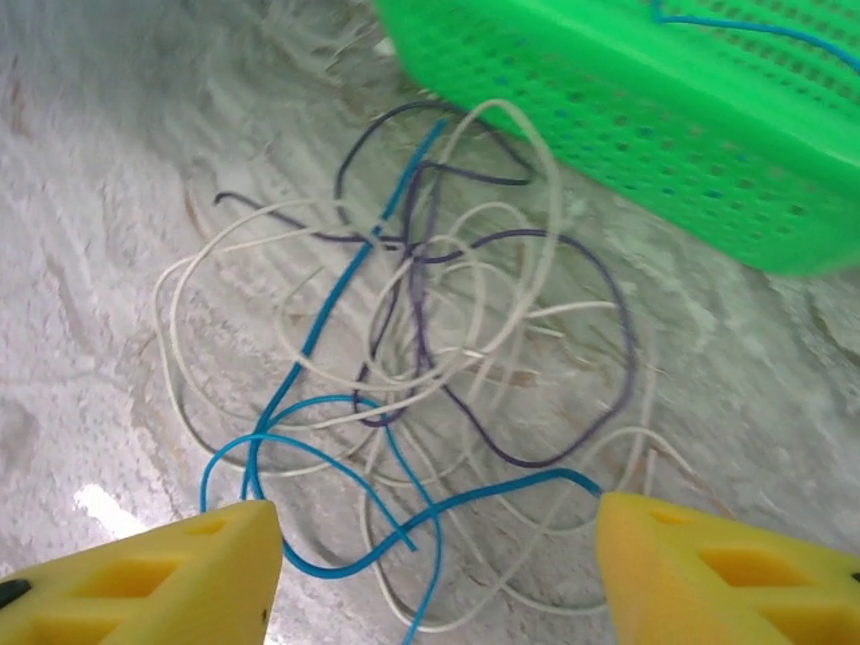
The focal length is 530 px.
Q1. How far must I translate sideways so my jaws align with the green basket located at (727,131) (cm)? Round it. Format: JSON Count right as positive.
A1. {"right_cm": 6}

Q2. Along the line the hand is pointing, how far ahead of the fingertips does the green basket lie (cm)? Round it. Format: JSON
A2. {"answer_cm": 4}

